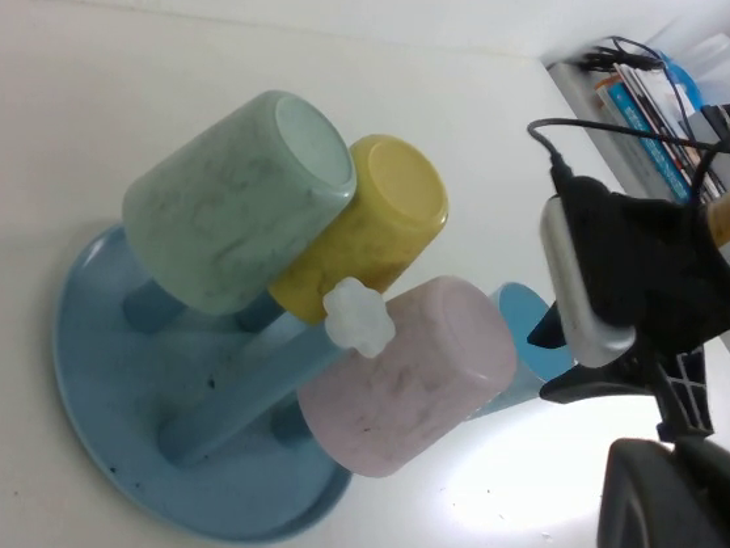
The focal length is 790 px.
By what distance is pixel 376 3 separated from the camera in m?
0.73

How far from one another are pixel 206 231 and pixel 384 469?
5.71 inches

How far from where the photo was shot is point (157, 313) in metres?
0.40

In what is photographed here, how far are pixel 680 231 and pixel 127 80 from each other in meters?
0.36

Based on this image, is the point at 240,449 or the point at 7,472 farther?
the point at 240,449

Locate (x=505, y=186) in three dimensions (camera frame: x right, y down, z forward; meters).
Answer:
(0.147, -0.092, 0.837)

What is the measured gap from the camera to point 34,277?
400 millimetres

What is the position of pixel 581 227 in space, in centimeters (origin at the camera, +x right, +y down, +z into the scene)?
(9.8, -2.1, 36.4)

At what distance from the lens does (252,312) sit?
0.45m

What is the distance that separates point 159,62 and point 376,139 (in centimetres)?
25.4

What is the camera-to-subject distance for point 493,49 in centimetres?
96.3

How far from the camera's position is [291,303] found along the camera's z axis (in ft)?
1.31

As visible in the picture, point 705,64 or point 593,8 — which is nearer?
point 593,8

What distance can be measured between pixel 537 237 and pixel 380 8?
275 mm

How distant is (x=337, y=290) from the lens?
305 mm

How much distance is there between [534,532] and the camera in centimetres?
54.9

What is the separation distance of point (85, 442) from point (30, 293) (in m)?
0.09

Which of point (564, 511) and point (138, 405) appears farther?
point (564, 511)

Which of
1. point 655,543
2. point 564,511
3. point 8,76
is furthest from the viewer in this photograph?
point 564,511

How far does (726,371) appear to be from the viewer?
38.44 inches

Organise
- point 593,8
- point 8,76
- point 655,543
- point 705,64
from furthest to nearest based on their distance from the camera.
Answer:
point 705,64 > point 593,8 > point 8,76 > point 655,543

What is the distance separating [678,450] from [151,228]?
268 millimetres

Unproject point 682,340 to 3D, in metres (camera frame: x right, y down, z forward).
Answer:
(0.158, 0.033, 0.397)
